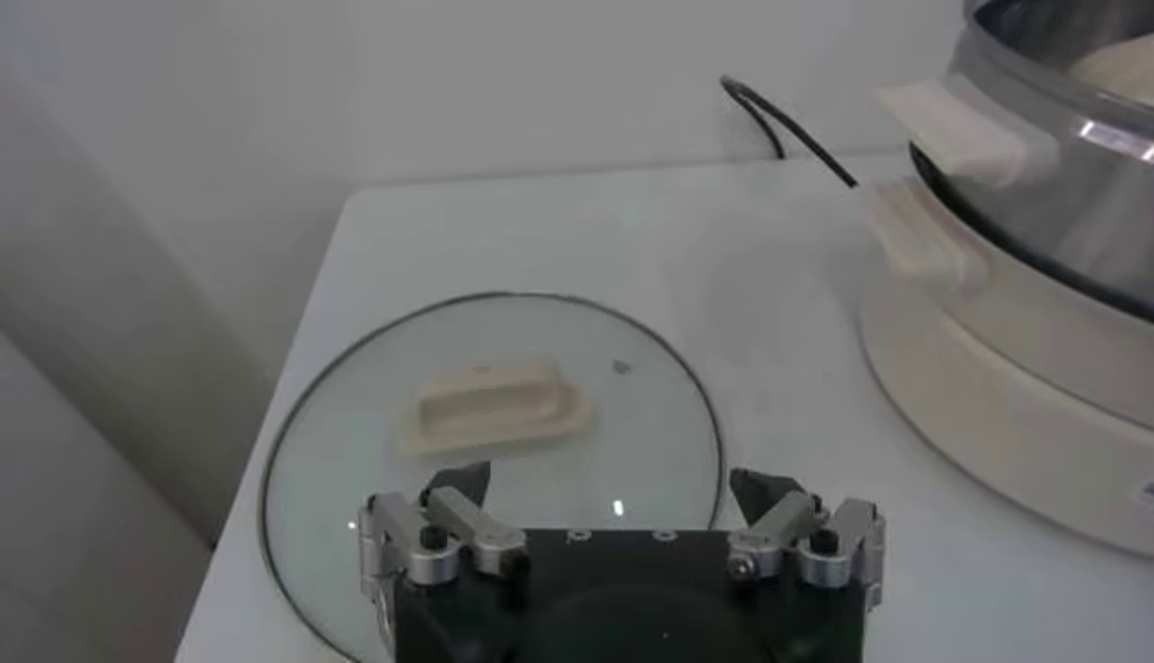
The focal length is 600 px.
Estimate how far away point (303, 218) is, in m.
0.61
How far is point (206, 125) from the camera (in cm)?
54.1
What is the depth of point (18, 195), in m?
0.57
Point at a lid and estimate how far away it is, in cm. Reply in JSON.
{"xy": [485, 424], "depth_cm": 33.8}
